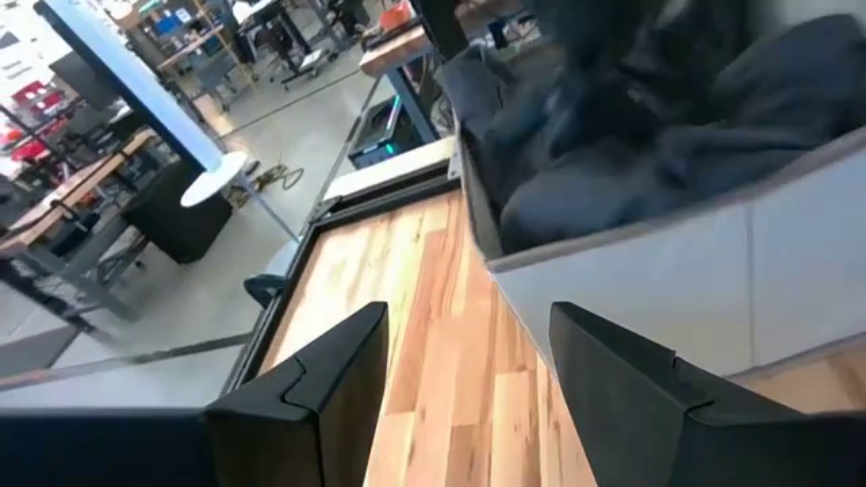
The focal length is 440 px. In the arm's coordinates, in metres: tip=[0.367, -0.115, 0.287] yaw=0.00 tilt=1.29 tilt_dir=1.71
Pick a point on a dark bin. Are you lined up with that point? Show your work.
Dark bin: at (636, 271)
Spot straight below the gripper: below the image
Gap right in the image ~ 0.055 m
Gap up in the image ~ 0.103 m
Image right, in the arm's axes = (cos(yaw), sin(yaw)) = (cos(0.00), sin(0.00)) = (1.000, 0.000)
Image up, in the arm's axes = (-sin(yaw), cos(yaw)) = (0.000, 1.000)
Move = gap right * image right + gap up * image up = 0.055 * (1.000, 0.000) + 0.103 * (0.000, 1.000) = (0.055, 0.103) m
Goal = tip + move = (0.367, -0.115) + (0.055, 0.103) = (0.422, -0.012) m
Distance to move = sqrt(0.055**2 + 0.103**2) = 0.117 m
Lined up (within 0.02 m)? 0.117 >= 0.02, so no
